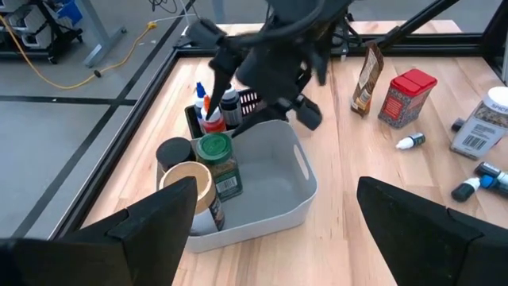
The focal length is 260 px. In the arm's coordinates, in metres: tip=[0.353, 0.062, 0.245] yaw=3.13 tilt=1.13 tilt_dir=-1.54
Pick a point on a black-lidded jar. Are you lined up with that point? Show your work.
Black-lidded jar: at (175, 152)
Where the gripper would land, going straight down: below the image
Offset right in the image ≈ -0.118 m
Offset up in the image ≈ 0.146 m
Image right, in the arm's axes = (cos(yaw), sin(yaw)) = (cos(3.13), sin(3.13)) = (-1.000, 0.012)
Image up, in the arm's axes = (-sin(yaw), cos(yaw)) = (-0.012, -1.000)
Move = offset right × image right + offset up × image up = -0.118 × (-1.000, 0.012) + 0.146 × (-0.012, -1.000) = (0.116, -0.147) m
Target = tip + move = (0.353, 0.062) + (0.116, -0.147) = (0.469, -0.085) m
Distance to move = √(0.116² + (-0.147)²) = 0.187 m
Lined up (within 0.02 m)? 0.187 ≥ 0.02, so no
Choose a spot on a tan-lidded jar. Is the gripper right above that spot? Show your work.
Tan-lidded jar: at (209, 214)
Where the gripper would land, going straight down: below the image
Offset right in the image ≈ -0.081 m
Offset up in the image ≈ 0.089 m
Image right, in the arm's axes = (cos(yaw), sin(yaw)) = (cos(3.13), sin(3.13)) = (-1.000, 0.012)
Image up, in the arm's axes = (-sin(yaw), cos(yaw)) = (-0.012, -1.000)
Move = offset right × image right + offset up × image up = -0.081 × (-1.000, 0.012) + 0.089 × (-0.012, -1.000) = (0.080, -0.090) m
Target = tip + move = (0.353, 0.062) + (0.080, -0.090) = (0.433, -0.028) m
Distance to move = √(0.080² + (-0.090)²) = 0.120 m
Lined up (within 0.02 m)? 0.120 ≥ 0.02, so no
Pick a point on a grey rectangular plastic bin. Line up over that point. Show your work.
Grey rectangular plastic bin: at (268, 210)
Where the gripper would land, going straight down: below the image
Offset right in the image ≈ -0.015 m
Offset up in the image ≈ 0.132 m
Image right, in the arm's axes = (cos(yaw), sin(yaw)) = (cos(3.13), sin(3.13)) = (-1.000, 0.012)
Image up, in the arm's axes = (-sin(yaw), cos(yaw)) = (-0.012, -1.000)
Move = offset right × image right + offset up × image up = -0.015 × (-1.000, 0.012) + 0.132 × (-0.012, -1.000) = (0.013, -0.132) m
Target = tip + move = (0.353, 0.062) + (0.013, -0.132) = (0.366, -0.070) m
Distance to move = √(0.013² + (-0.132)²) = 0.133 m
Lined up to begin with (within 0.02 m)? 0.133 ≥ 0.02, so no
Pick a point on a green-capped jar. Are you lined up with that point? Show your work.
Green-capped jar: at (214, 149)
Where the gripper would land, going straight down: below the image
Offset right in the image ≈ -0.074 m
Offset up in the image ≈ 0.154 m
Image right, in the arm's axes = (cos(yaw), sin(yaw)) = (cos(3.13), sin(3.13)) = (-1.000, 0.012)
Image up, in the arm's axes = (-sin(yaw), cos(yaw)) = (-0.012, -1.000)
Move = offset right × image right + offset up × image up = -0.074 × (-1.000, 0.012) + 0.154 × (-0.012, -1.000) = (0.072, -0.155) m
Target = tip + move = (0.353, 0.062) + (0.072, -0.155) = (0.425, -0.093) m
Distance to move = √(0.072² + (-0.155)²) = 0.171 m
Lined up (within 0.02 m)? 0.171 ≥ 0.02, so no
